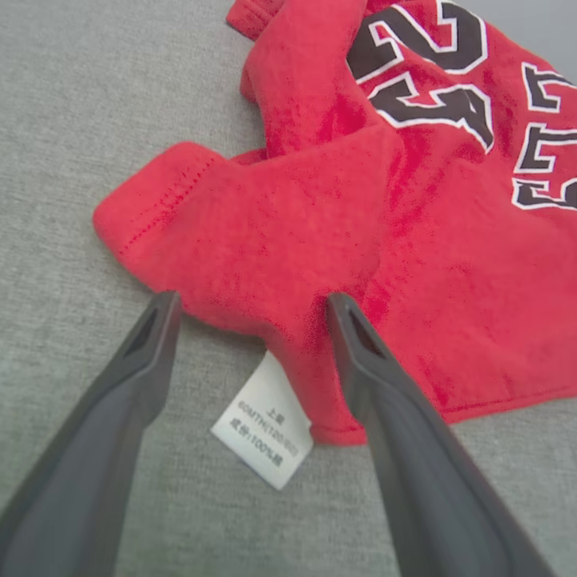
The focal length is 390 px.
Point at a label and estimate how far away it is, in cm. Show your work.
Position in the image: (263, 421)
Edges: (236, 394), (312, 449)
Size in the image = sqrt((312 - 236)**2 + (449 - 394)**2) = 94 px
Real size ~ 2.8 cm
Depth = focal length * real size / size in the image = 390 * 2.8 / 94 = 11.6 cm
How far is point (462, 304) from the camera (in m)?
0.152
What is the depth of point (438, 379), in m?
0.133
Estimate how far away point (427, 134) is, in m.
0.181
